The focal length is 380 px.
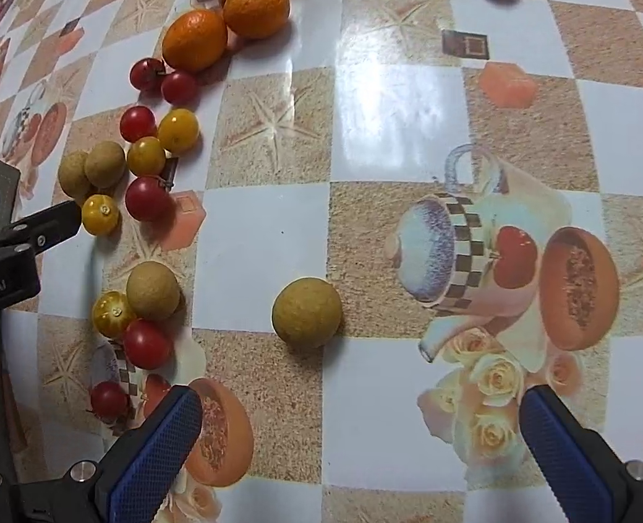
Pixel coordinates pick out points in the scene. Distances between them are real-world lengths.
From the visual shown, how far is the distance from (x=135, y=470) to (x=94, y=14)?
364 mm

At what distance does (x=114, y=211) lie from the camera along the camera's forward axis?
0.596 ft

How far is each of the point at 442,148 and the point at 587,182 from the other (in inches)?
2.78

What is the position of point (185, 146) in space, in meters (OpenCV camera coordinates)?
(-0.069, -0.058, 0.178)

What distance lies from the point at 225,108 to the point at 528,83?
0.511 feet

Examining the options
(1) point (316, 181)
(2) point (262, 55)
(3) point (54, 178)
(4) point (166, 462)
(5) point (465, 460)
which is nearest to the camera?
(4) point (166, 462)

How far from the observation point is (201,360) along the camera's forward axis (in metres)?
0.17

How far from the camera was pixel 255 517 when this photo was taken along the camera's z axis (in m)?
0.15

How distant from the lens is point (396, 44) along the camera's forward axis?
173 mm

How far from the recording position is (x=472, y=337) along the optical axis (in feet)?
0.47

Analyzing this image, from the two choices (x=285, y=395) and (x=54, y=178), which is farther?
(x=54, y=178)

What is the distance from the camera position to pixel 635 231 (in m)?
0.13

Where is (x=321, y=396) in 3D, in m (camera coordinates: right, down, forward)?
(-0.001, 0.056, 0.151)

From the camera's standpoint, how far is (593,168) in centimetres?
14.0

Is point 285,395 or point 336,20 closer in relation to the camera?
point 285,395

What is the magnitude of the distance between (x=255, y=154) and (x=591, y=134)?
0.541ft

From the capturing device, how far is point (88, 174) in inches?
7.02

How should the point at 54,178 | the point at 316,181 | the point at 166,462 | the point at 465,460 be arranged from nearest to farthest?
1. the point at 166,462
2. the point at 465,460
3. the point at 316,181
4. the point at 54,178

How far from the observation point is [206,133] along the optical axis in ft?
0.61

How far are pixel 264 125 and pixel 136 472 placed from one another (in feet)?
0.52

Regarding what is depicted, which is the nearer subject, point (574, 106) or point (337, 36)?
point (574, 106)

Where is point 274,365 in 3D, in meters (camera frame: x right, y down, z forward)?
(-0.020, 0.044, 0.157)

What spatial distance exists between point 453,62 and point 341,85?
2.29 inches
